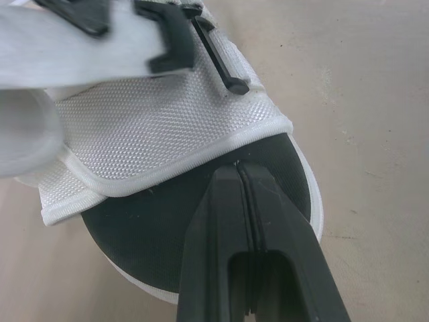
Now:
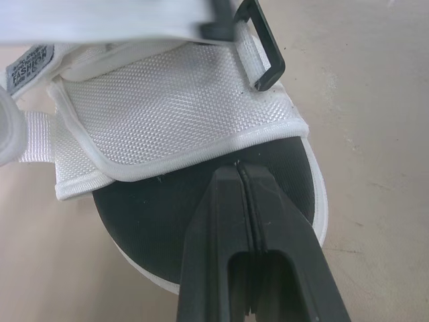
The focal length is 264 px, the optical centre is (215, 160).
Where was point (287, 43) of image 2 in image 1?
[283, 40]
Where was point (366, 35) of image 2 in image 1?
[360, 31]
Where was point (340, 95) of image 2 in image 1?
[335, 90]
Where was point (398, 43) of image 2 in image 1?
[390, 39]
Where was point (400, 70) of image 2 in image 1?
[392, 65]
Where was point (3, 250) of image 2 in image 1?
out of view
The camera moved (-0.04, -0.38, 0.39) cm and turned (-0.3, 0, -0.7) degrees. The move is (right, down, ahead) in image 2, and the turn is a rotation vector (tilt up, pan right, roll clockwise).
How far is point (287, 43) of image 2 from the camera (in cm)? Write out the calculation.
Same point in image 1: (283, 40)
Lens distortion: small
With the camera's turn undone = (283, 40) rotated by (0.3, 0, 0.7) degrees = (285, 39)
Shift in y = 39 − 43 = -4 px, too small to triangulate
Estimated depth ≈ 16.3 cm
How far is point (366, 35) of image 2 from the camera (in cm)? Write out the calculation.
Same point in image 1: (360, 31)
Lens distortion: small
With the camera's turn undone = (360, 31) rotated by (0.3, 0, 0.7) degrees = (362, 31)
Shift in x = 362 − 366 = -4 px, too small to triangulate
Estimated depth ≈ 14.5 cm
